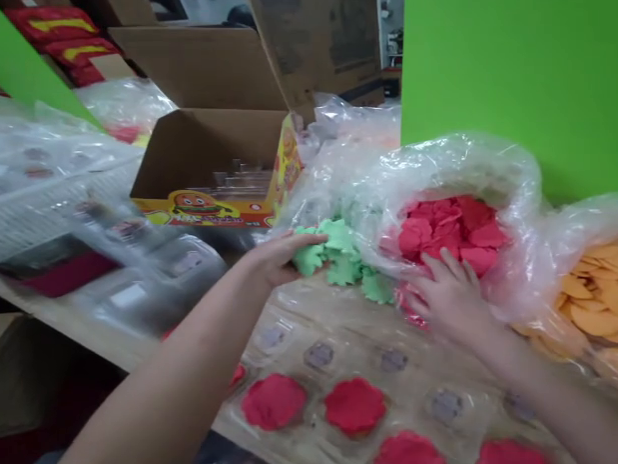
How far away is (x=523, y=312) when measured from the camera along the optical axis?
386 millimetres

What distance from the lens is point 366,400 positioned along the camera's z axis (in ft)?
1.214

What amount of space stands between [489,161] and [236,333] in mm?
422

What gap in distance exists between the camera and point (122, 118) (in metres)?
1.312

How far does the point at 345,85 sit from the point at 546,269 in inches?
40.96

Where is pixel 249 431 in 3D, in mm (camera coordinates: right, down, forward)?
(-62, 293, 377)

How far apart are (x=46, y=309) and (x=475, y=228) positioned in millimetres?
766

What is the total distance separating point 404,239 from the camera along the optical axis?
49.2 centimetres

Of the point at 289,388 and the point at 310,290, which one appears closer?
the point at 289,388

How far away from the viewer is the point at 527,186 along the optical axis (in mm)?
374

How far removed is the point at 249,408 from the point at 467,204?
0.496 metres

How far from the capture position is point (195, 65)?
0.453 metres

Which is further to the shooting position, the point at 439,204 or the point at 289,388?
the point at 439,204

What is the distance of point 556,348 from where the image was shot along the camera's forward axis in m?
0.374

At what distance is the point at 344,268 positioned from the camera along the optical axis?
54.4 centimetres

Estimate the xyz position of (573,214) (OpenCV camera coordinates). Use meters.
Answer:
(0.338, -0.029, 0.347)

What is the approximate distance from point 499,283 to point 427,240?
0.439ft

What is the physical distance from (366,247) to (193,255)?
288 mm

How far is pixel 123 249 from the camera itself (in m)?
0.556

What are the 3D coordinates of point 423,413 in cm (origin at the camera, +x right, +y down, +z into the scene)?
(13.5, 28.3, 35.9)
